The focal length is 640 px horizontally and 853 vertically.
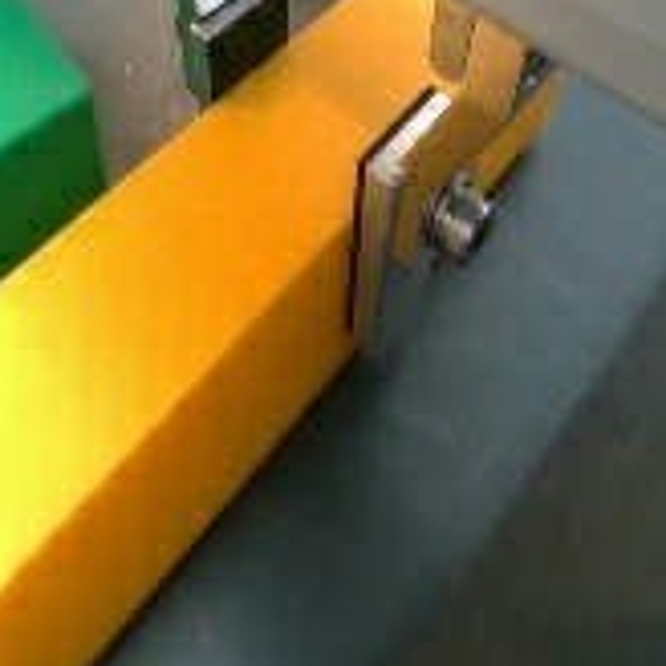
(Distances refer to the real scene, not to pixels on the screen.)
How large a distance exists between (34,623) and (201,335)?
0.138ft

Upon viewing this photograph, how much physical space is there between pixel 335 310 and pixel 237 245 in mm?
25

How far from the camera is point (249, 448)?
0.410 feet

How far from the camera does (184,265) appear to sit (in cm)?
10.9

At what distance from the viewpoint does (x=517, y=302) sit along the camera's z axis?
170mm

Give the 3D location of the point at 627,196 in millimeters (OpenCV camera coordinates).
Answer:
(85, -29, 193)

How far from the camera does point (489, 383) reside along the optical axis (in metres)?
0.158

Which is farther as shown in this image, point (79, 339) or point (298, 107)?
point (298, 107)

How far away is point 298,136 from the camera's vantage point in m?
0.126

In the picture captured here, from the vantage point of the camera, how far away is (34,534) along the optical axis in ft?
0.277

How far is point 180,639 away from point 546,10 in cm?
10.3

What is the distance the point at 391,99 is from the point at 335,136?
15mm

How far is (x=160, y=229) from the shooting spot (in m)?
0.113

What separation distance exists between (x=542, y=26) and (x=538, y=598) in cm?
7.3

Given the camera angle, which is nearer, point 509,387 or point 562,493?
point 562,493

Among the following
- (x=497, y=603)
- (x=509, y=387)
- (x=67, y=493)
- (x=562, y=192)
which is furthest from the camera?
(x=562, y=192)

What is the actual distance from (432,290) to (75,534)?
0.106 meters

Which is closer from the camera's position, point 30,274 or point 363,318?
point 30,274

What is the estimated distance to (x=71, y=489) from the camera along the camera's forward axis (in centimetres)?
8.8

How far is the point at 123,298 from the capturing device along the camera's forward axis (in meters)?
0.105

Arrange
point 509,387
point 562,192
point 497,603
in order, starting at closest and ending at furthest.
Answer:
1. point 497,603
2. point 509,387
3. point 562,192

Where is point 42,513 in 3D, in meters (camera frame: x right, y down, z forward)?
(-0.041, 0.019, 0.086)

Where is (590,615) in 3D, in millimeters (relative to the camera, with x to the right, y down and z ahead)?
(41, 34, 102)
